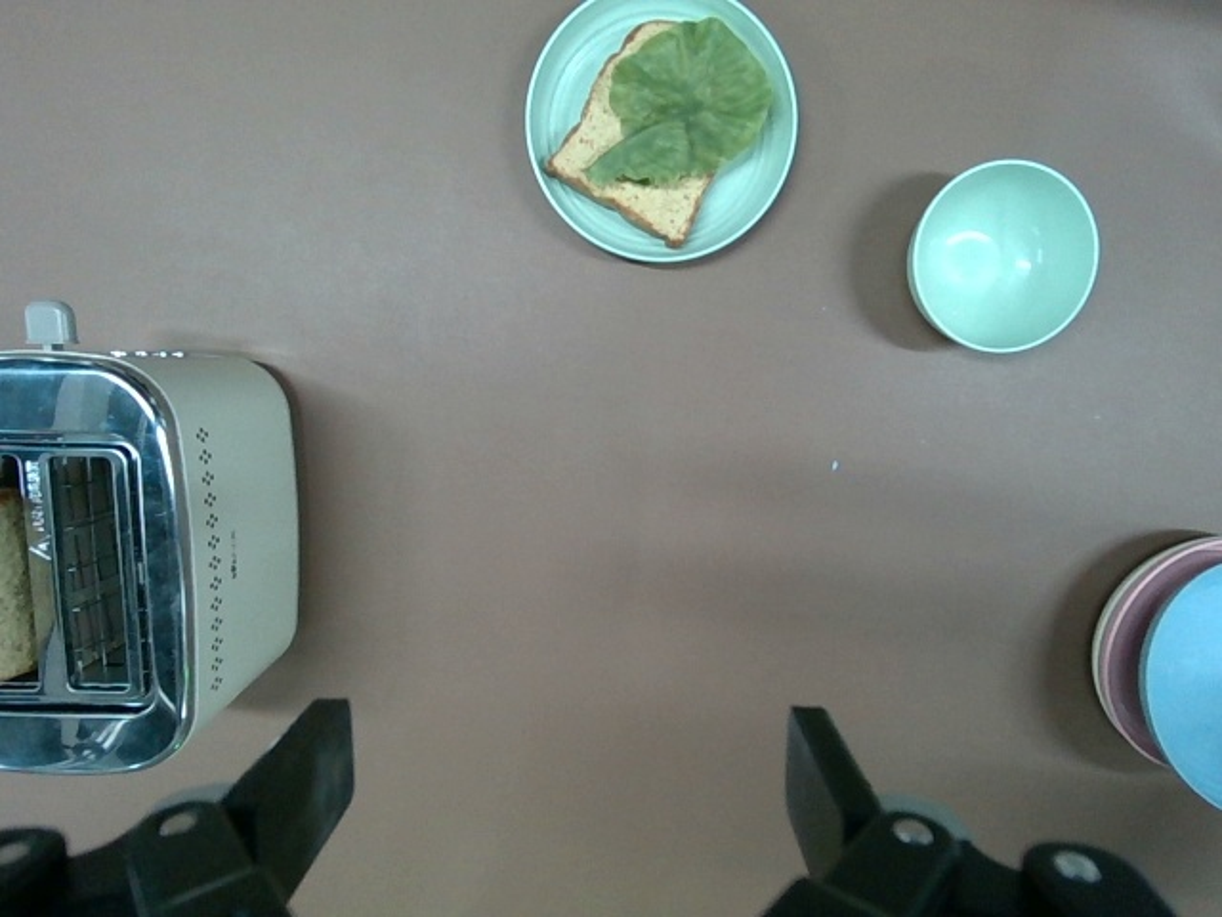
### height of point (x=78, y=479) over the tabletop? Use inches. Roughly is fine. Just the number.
6

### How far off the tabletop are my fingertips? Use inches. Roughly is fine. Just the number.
17

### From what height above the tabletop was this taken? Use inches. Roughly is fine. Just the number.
23

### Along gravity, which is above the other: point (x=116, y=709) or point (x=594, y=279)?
point (x=116, y=709)

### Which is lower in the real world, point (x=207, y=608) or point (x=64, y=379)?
point (x=207, y=608)

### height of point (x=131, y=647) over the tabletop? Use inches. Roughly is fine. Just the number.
7

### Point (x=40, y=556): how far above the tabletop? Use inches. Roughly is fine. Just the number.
7

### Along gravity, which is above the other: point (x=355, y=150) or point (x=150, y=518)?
point (x=150, y=518)

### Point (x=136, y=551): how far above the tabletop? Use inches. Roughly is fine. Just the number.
7

